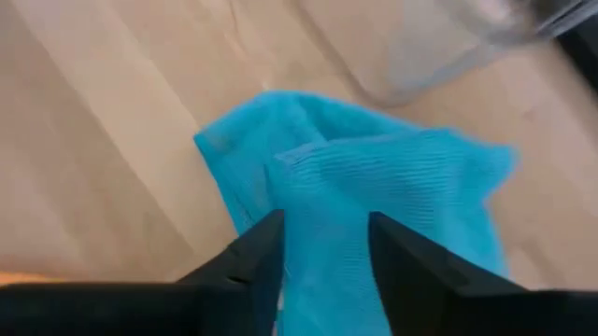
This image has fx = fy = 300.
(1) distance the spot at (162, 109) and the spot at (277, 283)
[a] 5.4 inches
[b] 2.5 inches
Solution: a
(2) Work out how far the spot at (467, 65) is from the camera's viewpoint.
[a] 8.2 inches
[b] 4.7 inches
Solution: a
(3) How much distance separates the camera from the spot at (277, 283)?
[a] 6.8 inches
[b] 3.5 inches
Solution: b
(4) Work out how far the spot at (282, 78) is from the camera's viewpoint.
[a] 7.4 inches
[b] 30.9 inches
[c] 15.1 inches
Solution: a
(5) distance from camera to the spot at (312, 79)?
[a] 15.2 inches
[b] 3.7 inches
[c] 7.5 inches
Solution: c
